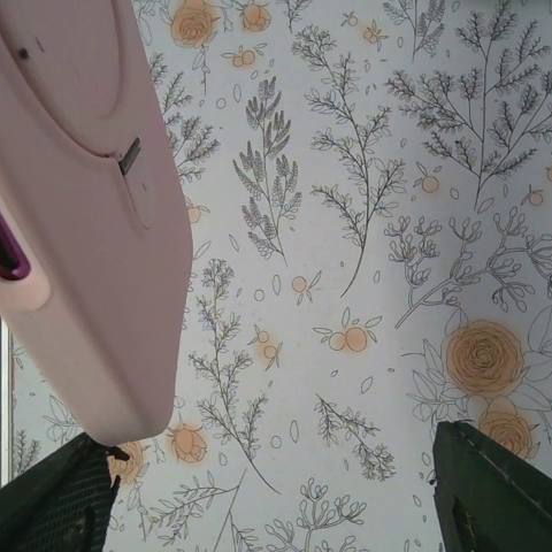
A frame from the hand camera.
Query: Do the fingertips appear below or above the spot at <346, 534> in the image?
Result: above
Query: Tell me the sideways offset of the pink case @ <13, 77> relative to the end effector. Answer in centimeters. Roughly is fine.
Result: 3 cm left
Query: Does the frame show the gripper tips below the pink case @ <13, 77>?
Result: yes
